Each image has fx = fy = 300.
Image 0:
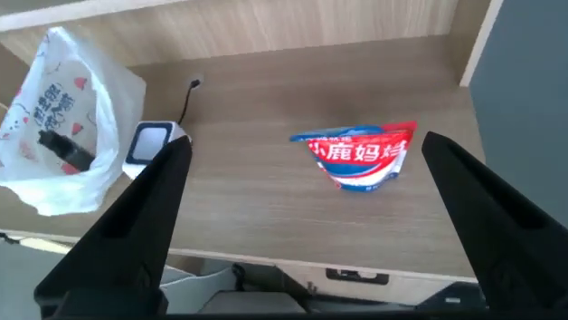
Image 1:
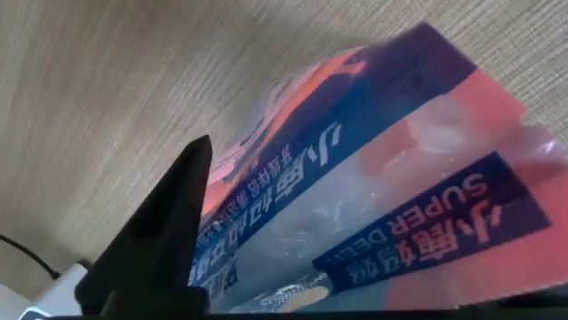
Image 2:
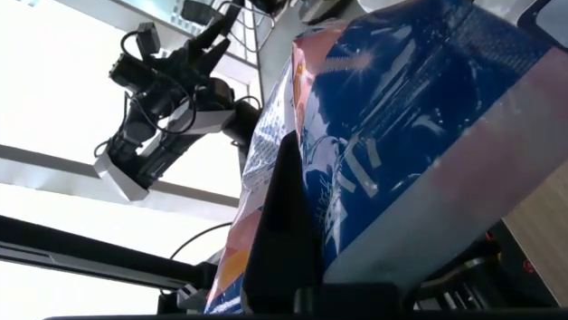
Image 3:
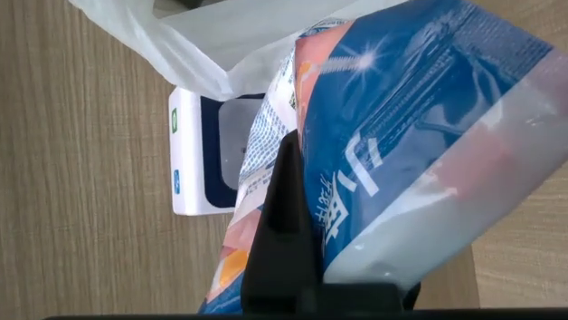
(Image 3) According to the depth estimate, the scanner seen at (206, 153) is 19.2 cm from the camera.
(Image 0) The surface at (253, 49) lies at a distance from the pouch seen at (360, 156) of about 44.6 cm.
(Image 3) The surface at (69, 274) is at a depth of 20.1 cm.
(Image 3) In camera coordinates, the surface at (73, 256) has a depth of 20.3 cm.
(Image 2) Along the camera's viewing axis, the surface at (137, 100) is 54.3 cm out.
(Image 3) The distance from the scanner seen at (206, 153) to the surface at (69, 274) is 12.8 cm.
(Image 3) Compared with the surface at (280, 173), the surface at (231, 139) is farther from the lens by 11.0 cm.
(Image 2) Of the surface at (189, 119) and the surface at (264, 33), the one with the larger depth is the surface at (264, 33).
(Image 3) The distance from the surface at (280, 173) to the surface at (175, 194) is 14.9 cm.
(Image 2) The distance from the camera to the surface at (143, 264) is 36.1 cm.
